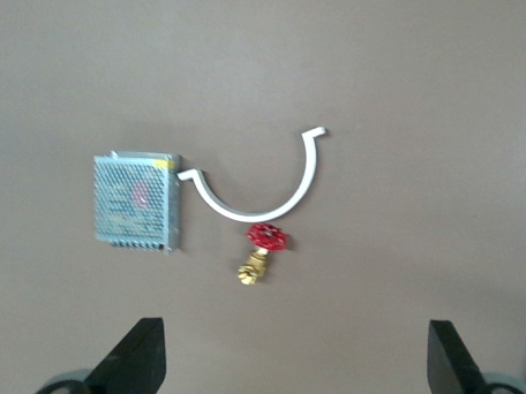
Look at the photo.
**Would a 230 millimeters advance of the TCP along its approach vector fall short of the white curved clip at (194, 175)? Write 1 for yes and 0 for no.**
1

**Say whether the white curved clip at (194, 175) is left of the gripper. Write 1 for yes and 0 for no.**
1

